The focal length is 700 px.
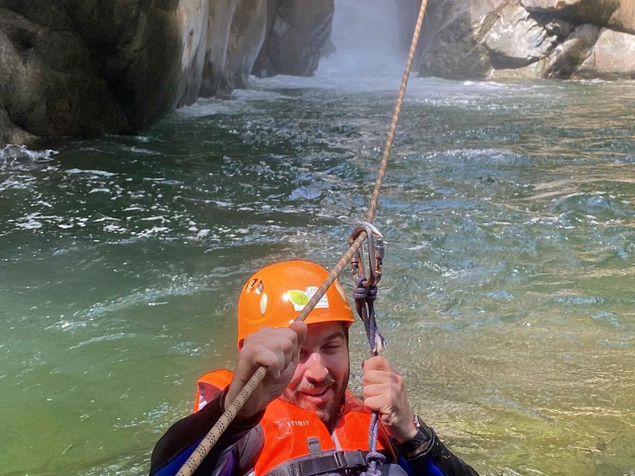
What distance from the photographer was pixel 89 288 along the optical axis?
4179 millimetres

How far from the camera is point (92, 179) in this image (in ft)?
22.4

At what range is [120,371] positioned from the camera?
3279mm

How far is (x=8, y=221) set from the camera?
17.5ft

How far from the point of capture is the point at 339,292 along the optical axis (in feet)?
6.62

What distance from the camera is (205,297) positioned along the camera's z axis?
164 inches

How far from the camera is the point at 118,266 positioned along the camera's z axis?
15.0 ft

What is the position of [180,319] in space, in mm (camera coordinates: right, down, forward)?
(-761, 453, 3856)

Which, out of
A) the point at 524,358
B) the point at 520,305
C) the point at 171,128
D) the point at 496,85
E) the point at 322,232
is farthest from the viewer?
the point at 496,85

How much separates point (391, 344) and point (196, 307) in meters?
1.16

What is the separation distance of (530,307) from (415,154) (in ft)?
13.8

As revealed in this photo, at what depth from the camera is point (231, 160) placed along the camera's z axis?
795 centimetres

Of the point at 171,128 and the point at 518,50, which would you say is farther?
the point at 518,50

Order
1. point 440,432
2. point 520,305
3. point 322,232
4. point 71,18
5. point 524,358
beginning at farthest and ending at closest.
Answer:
point 71,18 > point 322,232 > point 520,305 > point 524,358 > point 440,432

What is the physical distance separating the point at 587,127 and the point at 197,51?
6.05 metres

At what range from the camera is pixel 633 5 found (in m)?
17.8

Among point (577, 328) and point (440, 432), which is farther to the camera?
point (577, 328)

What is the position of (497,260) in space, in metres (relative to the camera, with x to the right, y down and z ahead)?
(1.22, 0.15, 4.75)

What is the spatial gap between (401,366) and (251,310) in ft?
5.23

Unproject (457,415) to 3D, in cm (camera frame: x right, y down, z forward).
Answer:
(59, 75, 293)

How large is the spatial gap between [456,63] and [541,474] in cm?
1907

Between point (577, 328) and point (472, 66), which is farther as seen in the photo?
point (472, 66)

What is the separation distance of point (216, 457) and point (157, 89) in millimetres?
8699
